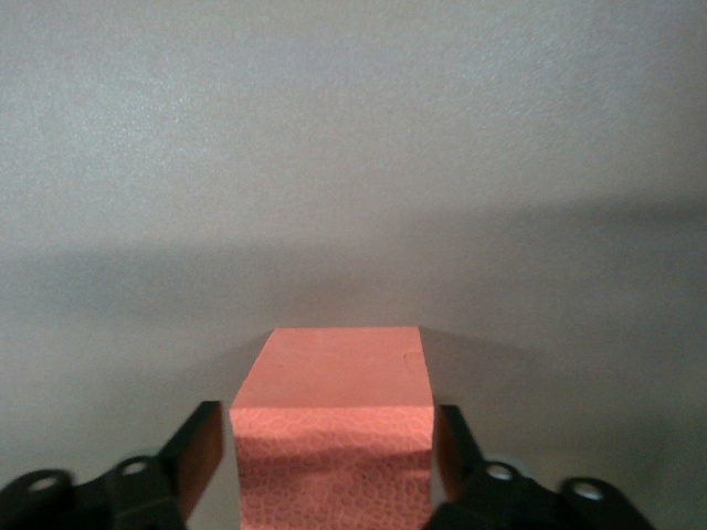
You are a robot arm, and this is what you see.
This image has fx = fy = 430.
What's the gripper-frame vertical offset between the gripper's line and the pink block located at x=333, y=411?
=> up: 1.1 inches
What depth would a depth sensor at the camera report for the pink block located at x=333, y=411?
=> 4.6 inches
